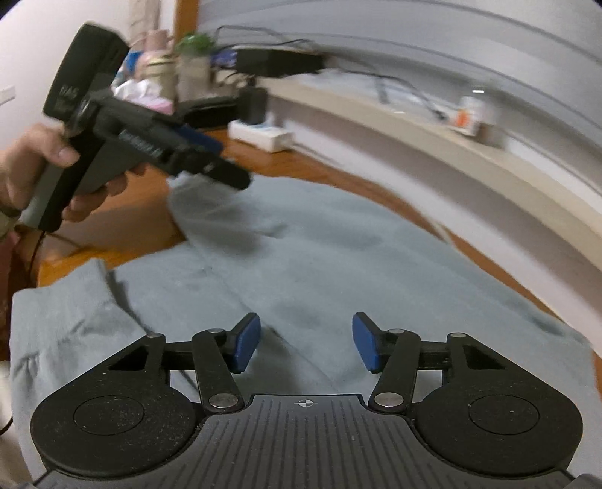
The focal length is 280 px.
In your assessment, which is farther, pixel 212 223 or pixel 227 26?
pixel 227 26

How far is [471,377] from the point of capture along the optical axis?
0.060m

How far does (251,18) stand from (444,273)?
0.737 m

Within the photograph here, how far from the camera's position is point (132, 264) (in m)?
0.193

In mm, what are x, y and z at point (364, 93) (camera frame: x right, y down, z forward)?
(75, -212, 338)

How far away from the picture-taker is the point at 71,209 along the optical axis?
0.169 metres

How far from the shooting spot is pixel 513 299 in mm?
195

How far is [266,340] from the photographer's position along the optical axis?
6.15 inches

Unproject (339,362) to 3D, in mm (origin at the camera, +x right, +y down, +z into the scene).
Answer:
(17, 61, 142)

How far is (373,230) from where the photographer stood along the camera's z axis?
0.795ft

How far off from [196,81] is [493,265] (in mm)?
711

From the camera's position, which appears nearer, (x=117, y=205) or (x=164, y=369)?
(x=164, y=369)

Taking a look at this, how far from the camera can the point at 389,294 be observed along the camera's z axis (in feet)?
0.627

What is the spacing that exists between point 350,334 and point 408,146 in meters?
0.261

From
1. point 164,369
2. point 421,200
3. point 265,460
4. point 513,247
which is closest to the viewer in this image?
point 265,460

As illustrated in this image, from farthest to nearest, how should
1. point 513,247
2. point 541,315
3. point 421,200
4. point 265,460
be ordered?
point 421,200
point 513,247
point 541,315
point 265,460

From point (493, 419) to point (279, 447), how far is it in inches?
1.83

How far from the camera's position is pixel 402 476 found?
0.035m

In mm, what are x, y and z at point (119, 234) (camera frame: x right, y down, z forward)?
(-178, -14, 220)

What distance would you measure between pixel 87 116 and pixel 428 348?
230 mm

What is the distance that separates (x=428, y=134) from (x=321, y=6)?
374 millimetres

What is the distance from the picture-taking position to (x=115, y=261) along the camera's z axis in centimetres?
19.4

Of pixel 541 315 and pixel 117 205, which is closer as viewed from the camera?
pixel 541 315
